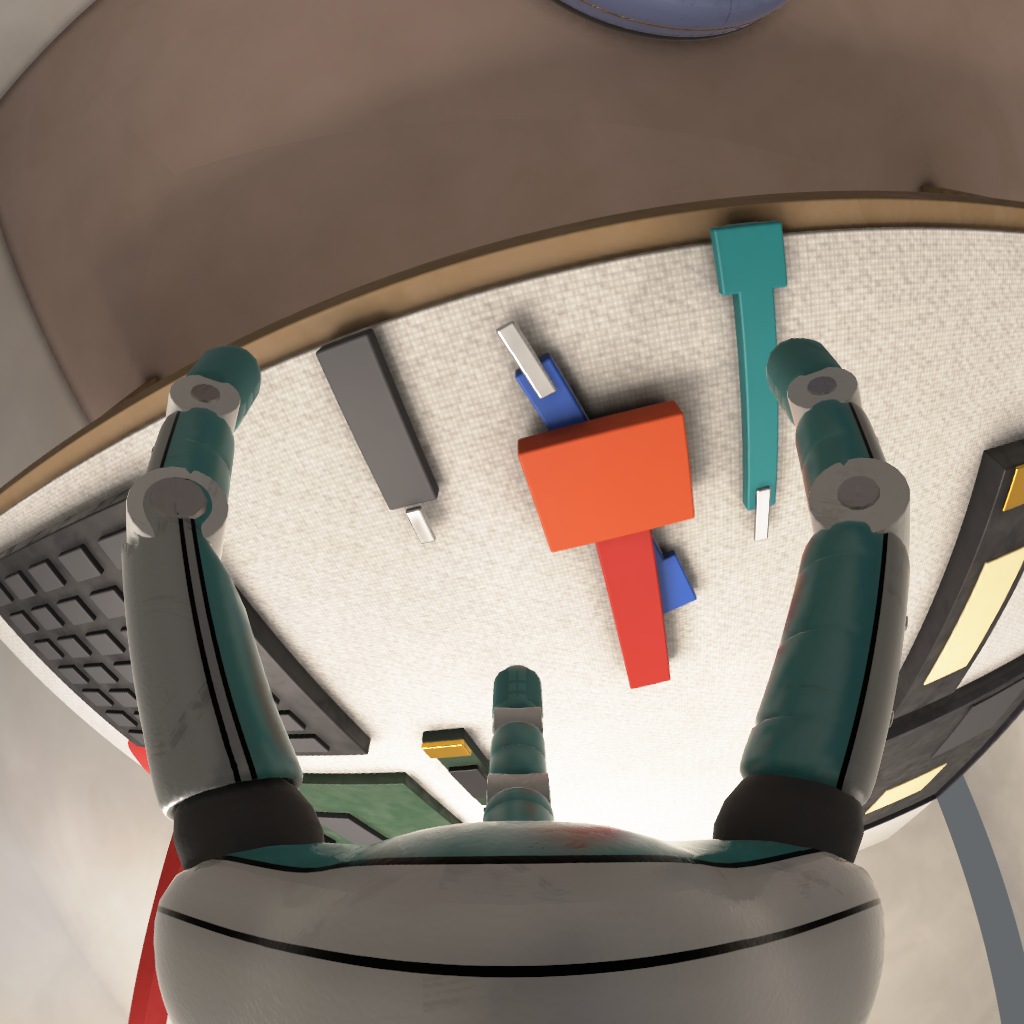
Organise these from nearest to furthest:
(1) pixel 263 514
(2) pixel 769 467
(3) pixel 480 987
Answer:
(3) pixel 480 987, (2) pixel 769 467, (1) pixel 263 514

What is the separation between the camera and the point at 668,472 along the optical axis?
29.5 centimetres

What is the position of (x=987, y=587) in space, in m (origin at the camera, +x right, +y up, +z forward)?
(0.522, -0.083, 0.368)

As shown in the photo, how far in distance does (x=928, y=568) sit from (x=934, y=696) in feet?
0.976

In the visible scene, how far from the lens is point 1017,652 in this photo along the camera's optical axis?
0.541 meters

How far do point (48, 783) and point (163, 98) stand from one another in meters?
1.548

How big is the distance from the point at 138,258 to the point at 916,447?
1.403 metres

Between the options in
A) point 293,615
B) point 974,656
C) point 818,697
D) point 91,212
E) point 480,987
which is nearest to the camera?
point 480,987

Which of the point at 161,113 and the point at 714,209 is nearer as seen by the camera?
the point at 714,209

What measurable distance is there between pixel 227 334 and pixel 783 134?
127.1 cm

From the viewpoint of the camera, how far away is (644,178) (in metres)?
0.787

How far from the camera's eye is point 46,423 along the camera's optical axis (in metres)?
0.906

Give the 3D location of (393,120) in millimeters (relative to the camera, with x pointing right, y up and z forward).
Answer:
(-222, 732, 716)

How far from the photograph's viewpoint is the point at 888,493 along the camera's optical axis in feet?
0.202

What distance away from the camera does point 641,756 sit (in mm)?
591

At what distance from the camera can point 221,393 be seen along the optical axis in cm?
9.2

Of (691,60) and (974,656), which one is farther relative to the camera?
(691,60)

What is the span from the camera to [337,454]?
32.3 centimetres

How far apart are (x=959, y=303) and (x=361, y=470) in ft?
1.507

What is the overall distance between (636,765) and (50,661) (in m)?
0.855

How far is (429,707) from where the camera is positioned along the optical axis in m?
0.508

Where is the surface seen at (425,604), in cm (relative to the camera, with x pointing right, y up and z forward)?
(-7.2, -7.7, 40.9)

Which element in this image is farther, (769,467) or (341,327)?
(769,467)
